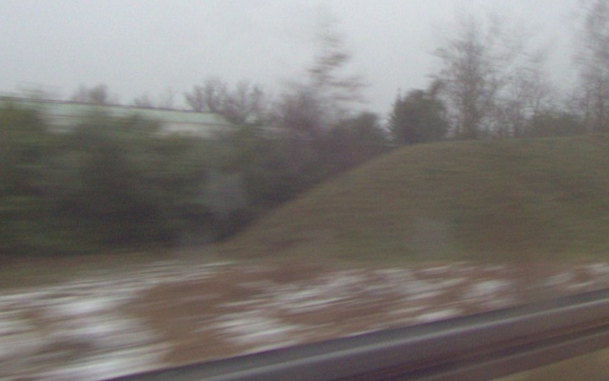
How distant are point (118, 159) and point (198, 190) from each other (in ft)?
12.5

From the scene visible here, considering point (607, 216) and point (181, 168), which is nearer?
point (607, 216)

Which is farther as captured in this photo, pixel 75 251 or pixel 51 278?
pixel 75 251

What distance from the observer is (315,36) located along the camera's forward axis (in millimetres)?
31033

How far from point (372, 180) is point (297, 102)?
28.4 ft

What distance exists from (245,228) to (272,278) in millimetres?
9243

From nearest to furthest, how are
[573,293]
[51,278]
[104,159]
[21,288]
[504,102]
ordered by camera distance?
[573,293] < [21,288] < [51,278] < [104,159] < [504,102]

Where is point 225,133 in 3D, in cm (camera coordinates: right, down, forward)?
(-357, -255, 3174)

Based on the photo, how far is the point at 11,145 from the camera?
21676mm

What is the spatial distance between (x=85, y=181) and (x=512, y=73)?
786 inches

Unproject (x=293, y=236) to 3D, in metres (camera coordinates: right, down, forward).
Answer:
(-0.32, 1.42, 22.22)

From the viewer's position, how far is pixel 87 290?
51.9 feet

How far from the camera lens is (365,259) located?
2027 cm

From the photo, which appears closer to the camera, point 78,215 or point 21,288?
point 21,288

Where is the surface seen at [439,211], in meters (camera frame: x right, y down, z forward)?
(4.51, 0.66, 22.54)

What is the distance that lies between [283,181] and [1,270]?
484 inches

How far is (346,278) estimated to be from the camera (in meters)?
15.8

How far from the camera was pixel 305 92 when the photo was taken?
31.7 m

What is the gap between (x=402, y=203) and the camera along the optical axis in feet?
75.2

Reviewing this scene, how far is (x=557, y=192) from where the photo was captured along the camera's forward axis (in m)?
22.8

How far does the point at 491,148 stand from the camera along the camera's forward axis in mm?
25185

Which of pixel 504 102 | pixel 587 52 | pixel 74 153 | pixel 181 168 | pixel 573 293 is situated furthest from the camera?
pixel 587 52

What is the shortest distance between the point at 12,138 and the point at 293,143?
12.8 metres
